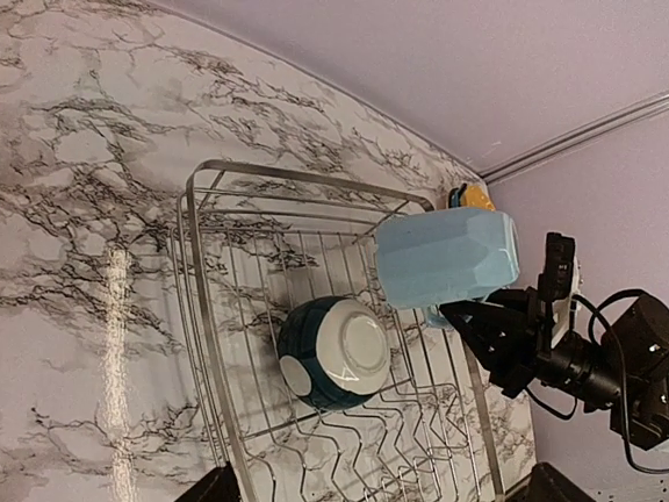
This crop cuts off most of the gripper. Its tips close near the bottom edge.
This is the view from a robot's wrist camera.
The distance from the gripper fingertips to the rack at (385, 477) is what (millimeters)?

392 mm

The distance from the gripper fingertips to the dark-teal-and-white bowl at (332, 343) is what (millimeters)?

244 mm

